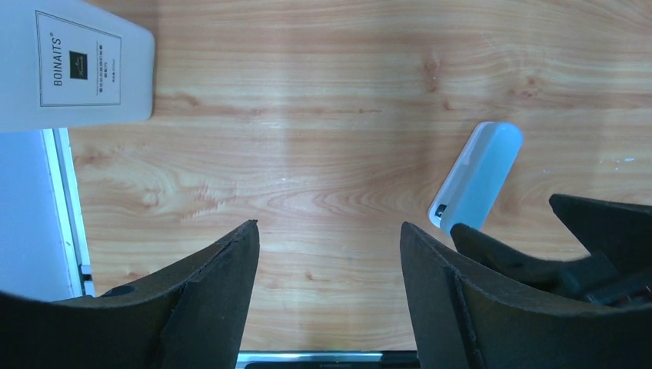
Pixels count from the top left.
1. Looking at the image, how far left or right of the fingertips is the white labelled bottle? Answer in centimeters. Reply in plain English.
About 15 centimeters to the left.
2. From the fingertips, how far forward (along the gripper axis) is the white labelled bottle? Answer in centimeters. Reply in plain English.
10 centimeters along the approach axis.
